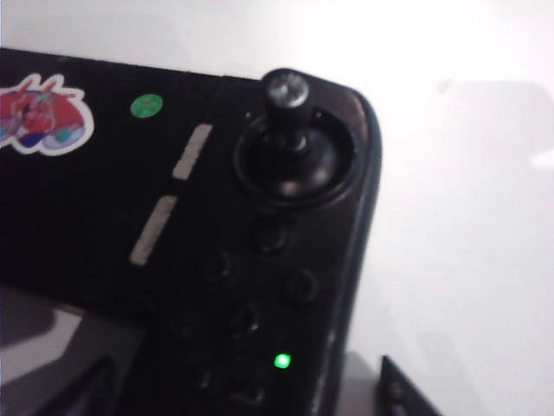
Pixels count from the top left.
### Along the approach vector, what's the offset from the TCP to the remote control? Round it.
2 centimetres

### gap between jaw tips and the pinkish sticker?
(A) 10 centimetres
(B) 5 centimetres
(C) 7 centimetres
A

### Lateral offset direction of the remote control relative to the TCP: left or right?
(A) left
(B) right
A

